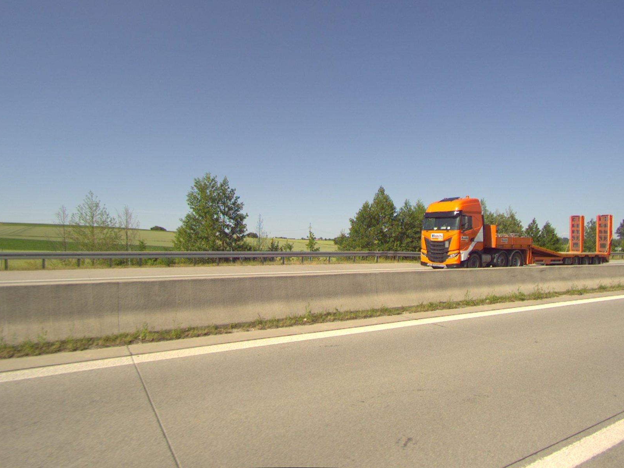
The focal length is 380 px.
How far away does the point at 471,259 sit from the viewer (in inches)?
801

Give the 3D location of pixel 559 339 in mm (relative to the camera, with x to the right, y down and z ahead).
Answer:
(3762, 1541, 5974)

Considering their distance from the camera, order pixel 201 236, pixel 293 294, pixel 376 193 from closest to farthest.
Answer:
pixel 293 294 < pixel 201 236 < pixel 376 193

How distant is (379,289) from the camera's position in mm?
8274

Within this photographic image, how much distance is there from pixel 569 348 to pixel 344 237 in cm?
2757

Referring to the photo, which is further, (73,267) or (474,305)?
(73,267)

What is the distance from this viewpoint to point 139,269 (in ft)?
51.5

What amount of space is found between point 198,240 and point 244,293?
2099cm

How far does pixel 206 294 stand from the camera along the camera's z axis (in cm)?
623

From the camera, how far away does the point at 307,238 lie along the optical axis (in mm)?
28905

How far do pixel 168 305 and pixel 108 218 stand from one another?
18947mm

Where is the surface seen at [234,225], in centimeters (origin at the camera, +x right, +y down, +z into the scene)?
(-520, -56, 2542)

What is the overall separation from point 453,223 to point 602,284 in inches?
396

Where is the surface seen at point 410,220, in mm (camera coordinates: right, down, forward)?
(8525, -1135, 33560)

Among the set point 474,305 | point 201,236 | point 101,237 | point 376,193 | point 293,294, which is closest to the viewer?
point 293,294

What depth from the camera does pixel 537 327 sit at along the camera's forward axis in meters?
6.71

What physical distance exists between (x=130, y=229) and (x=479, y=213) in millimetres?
20181

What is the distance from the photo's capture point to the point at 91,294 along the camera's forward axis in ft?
17.3

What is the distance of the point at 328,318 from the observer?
6957 millimetres

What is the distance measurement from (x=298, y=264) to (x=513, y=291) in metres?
12.3

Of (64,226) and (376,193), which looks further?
(376,193)

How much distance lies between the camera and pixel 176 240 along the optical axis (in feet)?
78.5
